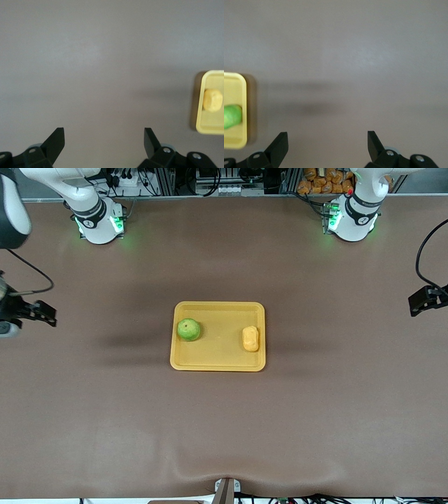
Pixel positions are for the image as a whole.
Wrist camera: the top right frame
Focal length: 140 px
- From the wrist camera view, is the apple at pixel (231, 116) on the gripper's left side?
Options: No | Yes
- Yes
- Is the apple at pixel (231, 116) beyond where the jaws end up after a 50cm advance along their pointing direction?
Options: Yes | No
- No
